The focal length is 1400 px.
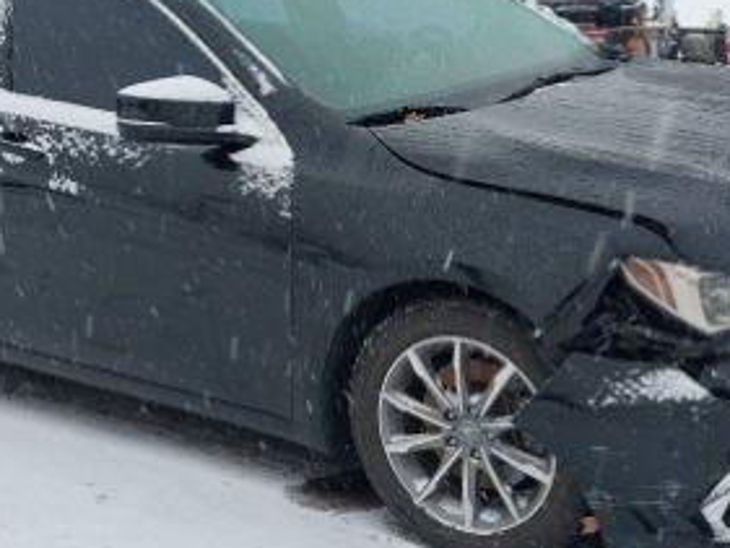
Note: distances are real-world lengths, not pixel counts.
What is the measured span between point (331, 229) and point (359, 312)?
234mm

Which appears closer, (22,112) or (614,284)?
(614,284)

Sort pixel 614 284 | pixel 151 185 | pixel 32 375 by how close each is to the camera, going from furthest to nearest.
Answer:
pixel 32 375 > pixel 151 185 > pixel 614 284

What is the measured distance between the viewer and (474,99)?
13.7 ft

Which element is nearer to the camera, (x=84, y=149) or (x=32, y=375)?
(x=84, y=149)

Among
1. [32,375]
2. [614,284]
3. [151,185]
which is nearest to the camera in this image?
[614,284]

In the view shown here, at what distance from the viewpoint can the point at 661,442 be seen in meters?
3.28

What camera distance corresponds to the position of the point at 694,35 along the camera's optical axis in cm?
766

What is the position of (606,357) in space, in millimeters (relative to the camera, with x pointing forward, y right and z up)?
(3329, 576, -198)

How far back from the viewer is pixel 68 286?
4.33m

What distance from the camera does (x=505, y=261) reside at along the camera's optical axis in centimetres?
342

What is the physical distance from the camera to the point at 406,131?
3.83 metres

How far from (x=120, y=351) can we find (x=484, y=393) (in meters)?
1.25

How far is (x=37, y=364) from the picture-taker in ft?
14.9

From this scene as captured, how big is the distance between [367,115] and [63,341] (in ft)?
4.10

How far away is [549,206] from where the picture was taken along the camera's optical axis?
3436mm

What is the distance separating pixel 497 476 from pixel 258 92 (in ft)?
4.12

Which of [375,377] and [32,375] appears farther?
[32,375]

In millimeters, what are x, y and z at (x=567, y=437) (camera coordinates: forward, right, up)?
(3377, 491, -397)

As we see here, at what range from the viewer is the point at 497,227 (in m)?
3.46

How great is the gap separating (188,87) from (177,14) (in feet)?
1.14

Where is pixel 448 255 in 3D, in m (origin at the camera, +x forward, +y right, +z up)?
(3.50, 0.21, 0.04)

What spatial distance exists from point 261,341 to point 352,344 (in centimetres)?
28
